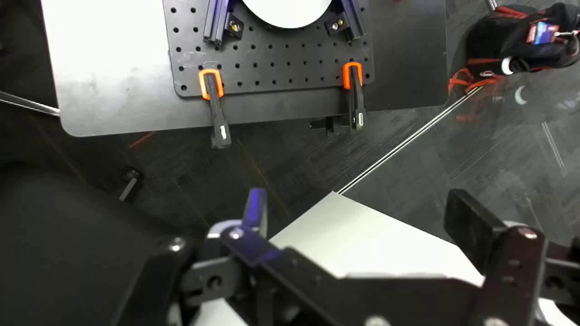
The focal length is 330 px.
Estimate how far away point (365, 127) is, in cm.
160.9
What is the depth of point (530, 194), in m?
1.965
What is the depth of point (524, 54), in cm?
147.7
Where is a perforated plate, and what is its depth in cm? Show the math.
Pixel: (281, 59)
Endpoints: (169, 48), (370, 35)
Apparent size = sqrt((370 - 169)^2 + (48 - 35)^2) = 201 px
Actual size ≈ 30.0 cm
Depth = focal length * actual size / apparent size = 330 * 30.0 / 201 = 49.3 cm
